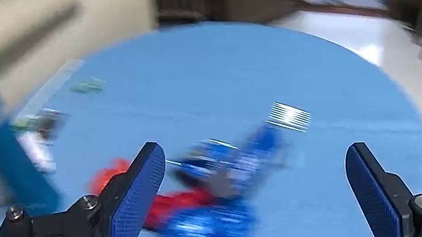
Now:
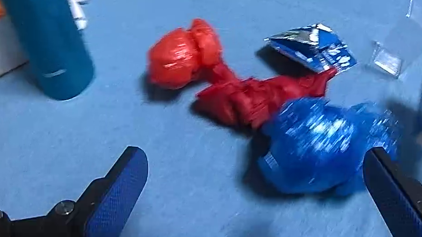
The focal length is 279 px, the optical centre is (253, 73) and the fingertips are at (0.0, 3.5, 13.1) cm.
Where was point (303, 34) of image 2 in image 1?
[202, 154]
